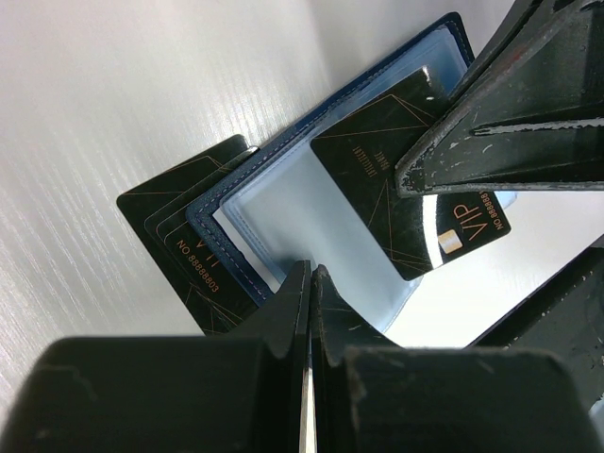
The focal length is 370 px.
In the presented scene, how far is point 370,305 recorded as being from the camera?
167 mm

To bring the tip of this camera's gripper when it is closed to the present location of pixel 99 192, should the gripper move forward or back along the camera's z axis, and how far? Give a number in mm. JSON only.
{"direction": "back", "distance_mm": 24}

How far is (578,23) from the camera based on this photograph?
11.1 centimetres

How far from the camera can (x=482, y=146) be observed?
0.454 ft

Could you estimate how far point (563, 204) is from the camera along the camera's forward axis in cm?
26.4

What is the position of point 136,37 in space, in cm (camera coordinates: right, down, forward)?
(-5.8, -6.5, 12.5)

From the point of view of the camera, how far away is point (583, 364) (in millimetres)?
294

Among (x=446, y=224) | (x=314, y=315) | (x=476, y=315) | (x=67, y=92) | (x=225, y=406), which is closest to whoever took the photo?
(x=225, y=406)

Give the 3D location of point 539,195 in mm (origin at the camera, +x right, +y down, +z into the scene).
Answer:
(158, -21, 248)

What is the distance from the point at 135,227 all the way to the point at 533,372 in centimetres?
12.9

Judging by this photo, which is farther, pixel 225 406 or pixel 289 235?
pixel 289 235

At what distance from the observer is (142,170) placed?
131mm

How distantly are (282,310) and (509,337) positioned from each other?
0.728ft

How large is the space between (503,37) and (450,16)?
0.216 ft

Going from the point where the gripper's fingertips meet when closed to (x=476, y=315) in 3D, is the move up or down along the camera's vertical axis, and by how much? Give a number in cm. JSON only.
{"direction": "down", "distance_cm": 3.7}

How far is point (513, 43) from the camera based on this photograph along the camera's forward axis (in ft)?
0.402

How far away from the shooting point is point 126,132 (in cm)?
12.7

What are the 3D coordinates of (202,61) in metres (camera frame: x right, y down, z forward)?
(-0.039, -0.061, 0.136)

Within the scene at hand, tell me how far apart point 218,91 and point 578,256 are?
29.6 cm

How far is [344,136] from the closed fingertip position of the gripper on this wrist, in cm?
5.8

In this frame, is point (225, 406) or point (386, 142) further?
point (386, 142)

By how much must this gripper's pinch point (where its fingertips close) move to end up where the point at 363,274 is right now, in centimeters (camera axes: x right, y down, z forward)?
(2.4, 0.2, 1.5)

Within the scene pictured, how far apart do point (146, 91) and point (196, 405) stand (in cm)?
12.6

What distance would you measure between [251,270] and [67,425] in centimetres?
11.6

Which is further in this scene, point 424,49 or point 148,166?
point 424,49

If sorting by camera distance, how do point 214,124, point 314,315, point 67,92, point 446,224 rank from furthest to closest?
point 446,224, point 214,124, point 67,92, point 314,315

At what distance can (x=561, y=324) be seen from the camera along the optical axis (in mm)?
276
